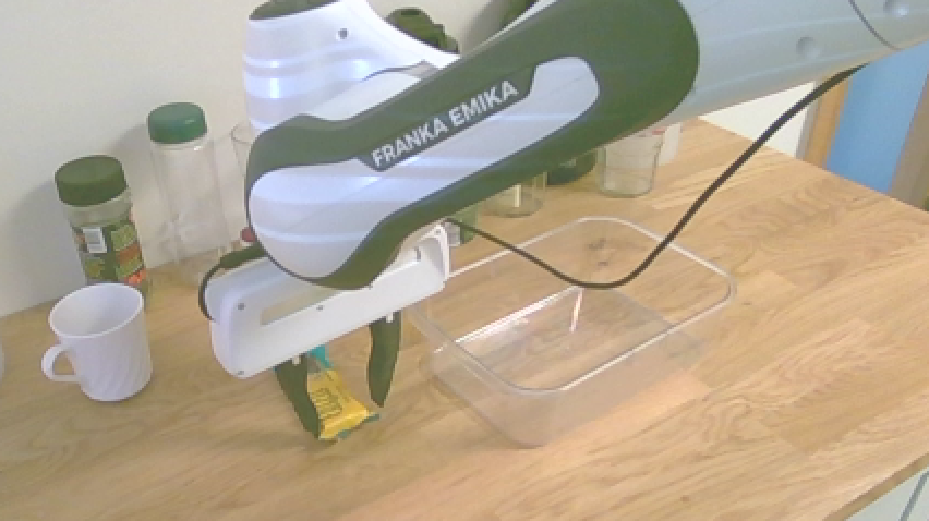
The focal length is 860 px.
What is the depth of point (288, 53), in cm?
51.2
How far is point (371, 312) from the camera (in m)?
0.668
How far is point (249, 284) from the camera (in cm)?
59.6
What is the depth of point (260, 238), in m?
0.470
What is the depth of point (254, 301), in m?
0.601
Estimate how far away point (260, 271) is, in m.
0.608
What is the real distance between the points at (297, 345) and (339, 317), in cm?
3.9
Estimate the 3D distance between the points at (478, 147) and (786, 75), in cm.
12.4
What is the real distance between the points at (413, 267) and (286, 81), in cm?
19.9
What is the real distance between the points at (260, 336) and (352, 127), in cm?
24.2
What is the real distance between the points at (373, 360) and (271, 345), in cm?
12.9
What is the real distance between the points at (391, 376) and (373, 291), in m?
0.098
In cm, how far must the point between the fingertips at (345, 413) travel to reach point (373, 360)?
5.1
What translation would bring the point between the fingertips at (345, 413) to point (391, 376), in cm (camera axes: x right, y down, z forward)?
3.9, -3.2, -0.9
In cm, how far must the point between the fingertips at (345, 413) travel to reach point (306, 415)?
5.2
